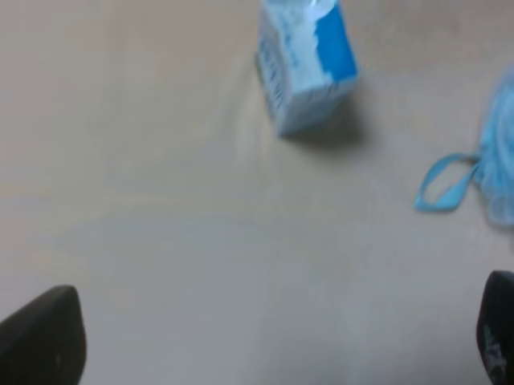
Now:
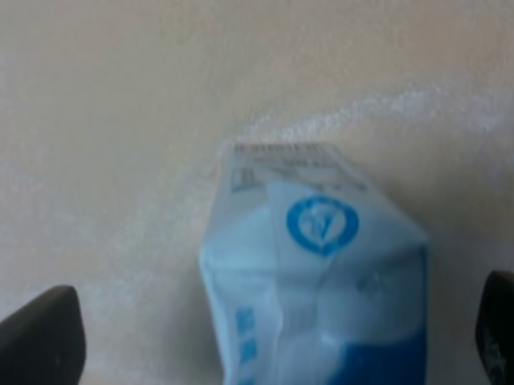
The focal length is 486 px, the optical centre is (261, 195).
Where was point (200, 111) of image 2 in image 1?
[235, 54]
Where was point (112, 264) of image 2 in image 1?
[209, 142]
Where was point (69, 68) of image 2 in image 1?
[169, 50]
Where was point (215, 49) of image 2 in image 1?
[235, 24]
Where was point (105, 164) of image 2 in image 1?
[195, 91]
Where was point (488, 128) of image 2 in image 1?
[375, 27]
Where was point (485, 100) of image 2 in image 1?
[368, 15]
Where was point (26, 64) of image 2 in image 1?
[148, 53]
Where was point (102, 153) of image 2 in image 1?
[192, 86]
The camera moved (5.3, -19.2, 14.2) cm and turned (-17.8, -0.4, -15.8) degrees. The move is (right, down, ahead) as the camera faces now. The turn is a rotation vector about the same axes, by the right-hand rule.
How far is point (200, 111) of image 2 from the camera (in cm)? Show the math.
In image 1: (235, 54)
Lens distortion: small
With the camera's turn undone = (235, 54) rotated by (17.8, 0.4, 15.8) degrees = (303, -132)
Disparity in y = -132 - 111 = -243 px
Pixels from centre = -132 - 195 = -327 px
Depth = (focal length * move down - pixels from centre * move ahead) / disparity = (486 * (-19.2) - (-327) * 14.2) / (-243) = (-9331.2 - (-4643.4)) / (-243) = -4687.8 / (-243) = 19.3 cm
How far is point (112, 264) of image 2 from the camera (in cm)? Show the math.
In image 1: (209, 142)
Lens distortion: small
With the camera's turn undone = (209, 142) rotated by (17.8, 0.4, 15.8) degrees = (248, -33)
Disparity in y = -33 - 264 = -297 px
Pixels from centre = -33 - 195 = -228 px
Depth = (focal length * move down - pixels from centre * move ahead) / disparity = (486 * (-19.2) - (-228) * 14.2) / (-297) = (-9331.2 - (-3237.6)) / (-297) = -6093.6 / (-297) = 20.5 cm
